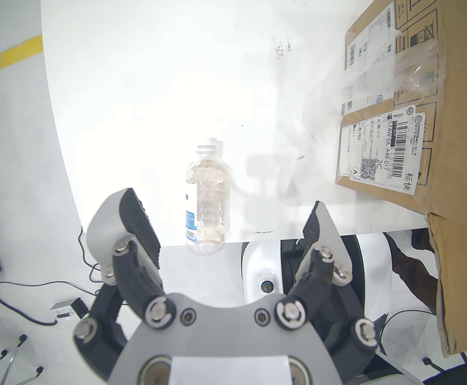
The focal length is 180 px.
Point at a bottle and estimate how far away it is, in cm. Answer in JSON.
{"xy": [208, 189], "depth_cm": 27.3}
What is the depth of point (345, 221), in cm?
30.5
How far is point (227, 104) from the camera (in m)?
0.280
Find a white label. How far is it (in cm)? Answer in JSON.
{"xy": [383, 156], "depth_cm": 18.6}
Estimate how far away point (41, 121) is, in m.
0.961
